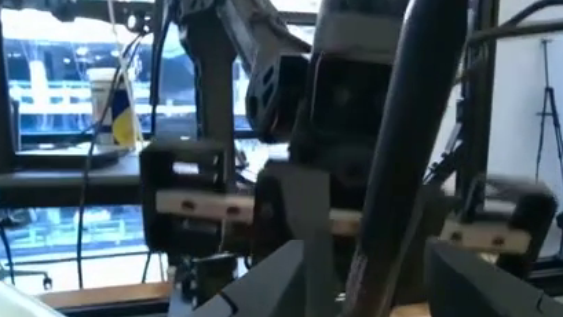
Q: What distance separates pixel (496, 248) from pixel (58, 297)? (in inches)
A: Estimated: 25.4 inches.
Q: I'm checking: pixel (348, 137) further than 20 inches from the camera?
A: No.
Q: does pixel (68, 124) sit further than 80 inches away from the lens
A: Yes.
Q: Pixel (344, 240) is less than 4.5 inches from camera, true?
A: No.
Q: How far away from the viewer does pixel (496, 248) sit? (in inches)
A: About 7.9 inches.
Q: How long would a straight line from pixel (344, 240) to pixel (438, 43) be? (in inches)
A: Straight line: 5.2 inches.
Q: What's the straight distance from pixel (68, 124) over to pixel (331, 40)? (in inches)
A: Straight line: 117.8 inches.
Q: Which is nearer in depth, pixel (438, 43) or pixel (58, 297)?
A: Pixel (438, 43) sits closer.
